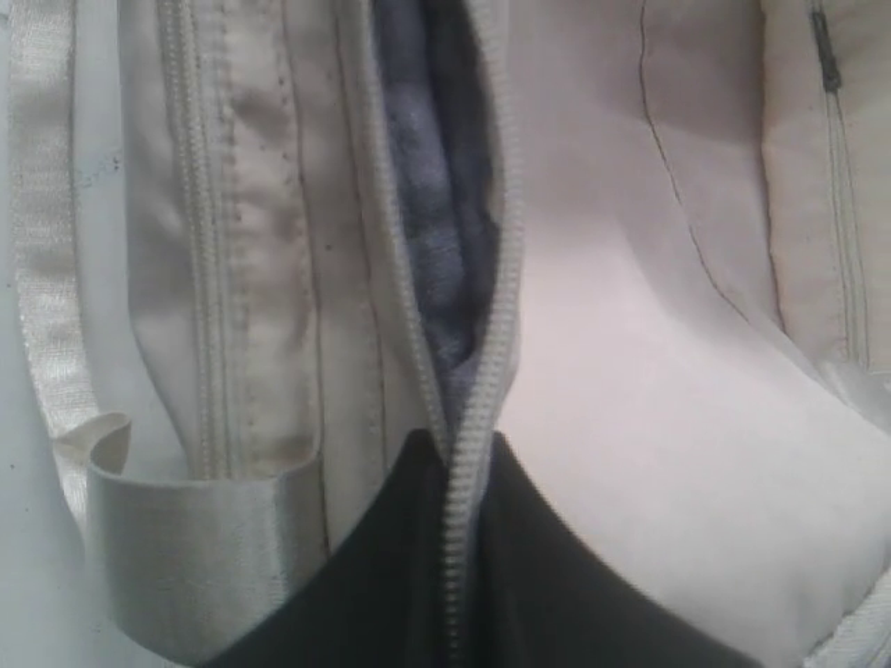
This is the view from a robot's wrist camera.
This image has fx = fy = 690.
Input: Work out how far left or right the zipper slider at [822, 20] is from the claw. I need it in centimeters.
Output: 18.0 cm to the right
Input: Forward gap along the approach axis between gripper tips and the zipper slider at [822, 20], in centimeters?
Output: approximately 25.2 cm
